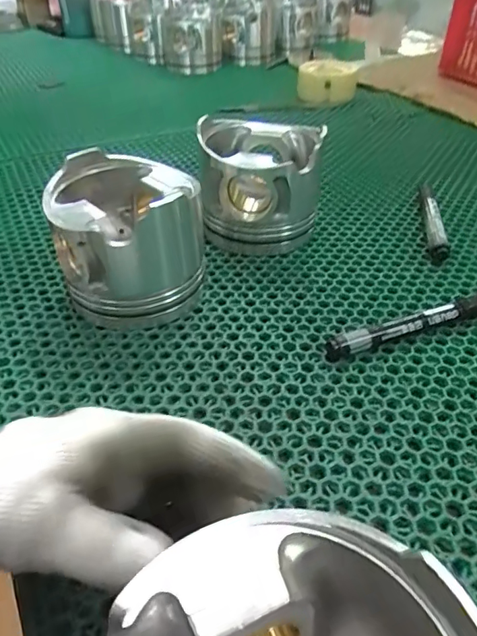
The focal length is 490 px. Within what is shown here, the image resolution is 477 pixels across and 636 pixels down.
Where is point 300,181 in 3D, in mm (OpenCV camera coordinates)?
(51, -114, 407)

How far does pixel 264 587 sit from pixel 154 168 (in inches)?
12.18

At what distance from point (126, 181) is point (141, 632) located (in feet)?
1.06

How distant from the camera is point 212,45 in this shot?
87.5cm

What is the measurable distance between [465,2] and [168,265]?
0.75m

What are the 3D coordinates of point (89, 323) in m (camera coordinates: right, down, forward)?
(-0.112, 0.004, 0.369)

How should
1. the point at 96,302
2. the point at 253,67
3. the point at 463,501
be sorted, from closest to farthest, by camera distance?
the point at 463,501
the point at 96,302
the point at 253,67

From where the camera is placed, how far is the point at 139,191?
0.39 m

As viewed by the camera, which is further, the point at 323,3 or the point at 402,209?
the point at 323,3

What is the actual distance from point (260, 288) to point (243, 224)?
63 millimetres

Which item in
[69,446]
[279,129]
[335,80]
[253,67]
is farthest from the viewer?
[253,67]

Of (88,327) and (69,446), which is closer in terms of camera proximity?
(69,446)

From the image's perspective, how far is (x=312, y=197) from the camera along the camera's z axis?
432 millimetres

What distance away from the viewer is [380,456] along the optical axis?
286 millimetres

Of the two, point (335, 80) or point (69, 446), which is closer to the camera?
point (69, 446)

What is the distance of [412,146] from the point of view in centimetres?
63.9

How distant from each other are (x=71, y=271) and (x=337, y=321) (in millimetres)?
201

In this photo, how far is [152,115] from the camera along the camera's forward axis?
3.275 ft

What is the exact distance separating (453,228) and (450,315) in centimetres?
15.5

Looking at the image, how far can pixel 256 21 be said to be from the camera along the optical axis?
934mm

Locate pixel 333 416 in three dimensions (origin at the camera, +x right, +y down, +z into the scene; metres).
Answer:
(0.060, 0.062, 0.306)

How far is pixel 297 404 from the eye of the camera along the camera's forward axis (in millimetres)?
314

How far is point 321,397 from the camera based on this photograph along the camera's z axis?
1.039ft
